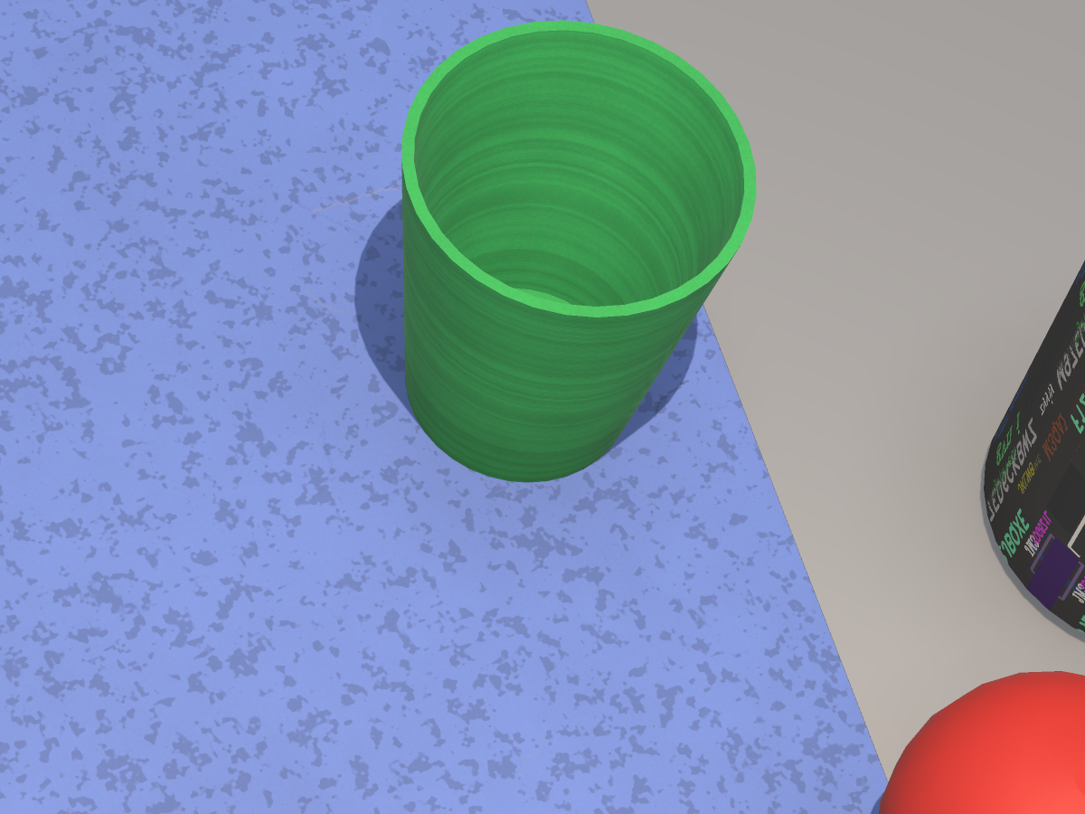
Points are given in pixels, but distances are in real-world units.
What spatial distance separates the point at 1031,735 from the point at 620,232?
0.182m

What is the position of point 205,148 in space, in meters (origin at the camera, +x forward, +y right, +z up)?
(0.950, -0.091, 0.070)

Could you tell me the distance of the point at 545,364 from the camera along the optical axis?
844 mm

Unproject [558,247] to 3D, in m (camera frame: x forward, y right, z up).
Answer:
(0.923, 0.004, 0.042)

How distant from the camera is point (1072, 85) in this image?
1.006 m

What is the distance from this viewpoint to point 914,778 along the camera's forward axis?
82.1 cm

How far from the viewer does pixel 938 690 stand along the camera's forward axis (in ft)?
2.945

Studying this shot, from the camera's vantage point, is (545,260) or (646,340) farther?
(545,260)

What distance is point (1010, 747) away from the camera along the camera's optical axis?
2.652ft

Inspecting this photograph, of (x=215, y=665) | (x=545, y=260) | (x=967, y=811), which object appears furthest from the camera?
(x=545, y=260)

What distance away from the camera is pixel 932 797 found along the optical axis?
812 mm

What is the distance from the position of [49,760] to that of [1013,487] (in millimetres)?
254

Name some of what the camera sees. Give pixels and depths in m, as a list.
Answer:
- cup [565, 218]: 0.914 m

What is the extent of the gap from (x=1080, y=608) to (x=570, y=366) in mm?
155

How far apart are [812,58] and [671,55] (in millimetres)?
143

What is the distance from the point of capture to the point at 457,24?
38.75 inches

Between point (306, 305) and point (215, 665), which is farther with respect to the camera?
point (306, 305)

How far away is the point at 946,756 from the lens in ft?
2.675
